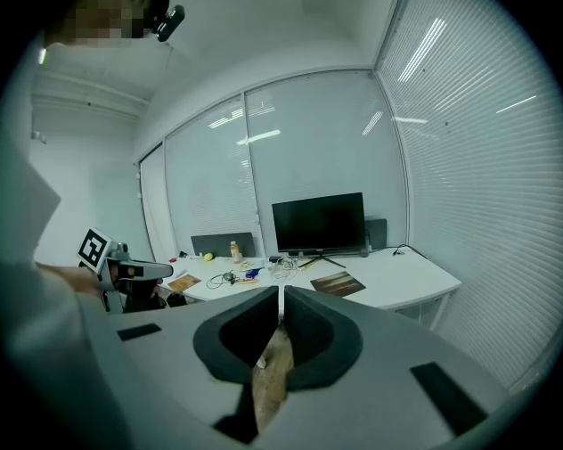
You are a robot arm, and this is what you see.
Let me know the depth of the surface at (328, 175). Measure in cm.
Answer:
The depth at the surface at (328, 175) is 95.8cm.
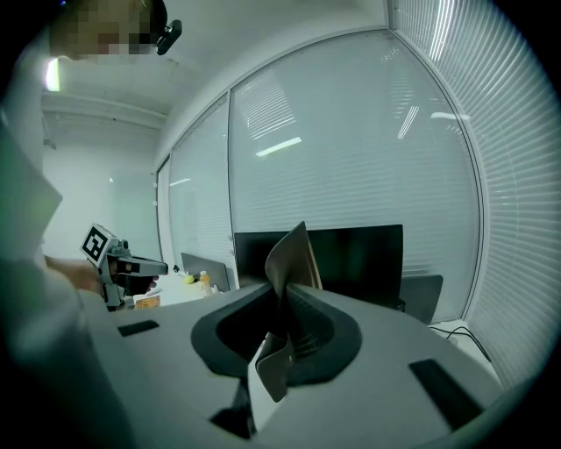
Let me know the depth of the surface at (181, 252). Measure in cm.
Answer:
The depth at the surface at (181, 252) is 125.5cm.
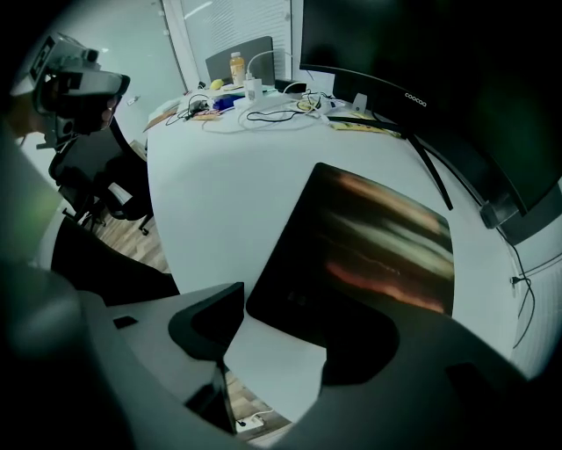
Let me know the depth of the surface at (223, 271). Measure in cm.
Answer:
The depth at the surface at (223, 271) is 11.8cm.
